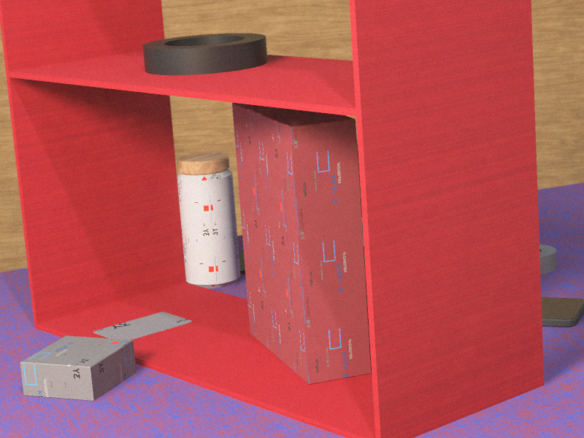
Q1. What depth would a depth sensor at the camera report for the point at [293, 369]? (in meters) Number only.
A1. 1.35

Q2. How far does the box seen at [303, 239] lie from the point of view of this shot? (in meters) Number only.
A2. 1.28

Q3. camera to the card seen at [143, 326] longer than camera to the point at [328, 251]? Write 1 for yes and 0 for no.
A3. 1

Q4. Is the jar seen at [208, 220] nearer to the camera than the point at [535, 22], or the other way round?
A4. jar seen at [208, 220]

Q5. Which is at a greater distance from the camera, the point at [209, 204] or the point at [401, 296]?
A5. point at [209, 204]

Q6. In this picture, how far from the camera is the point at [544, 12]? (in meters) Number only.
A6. 4.56

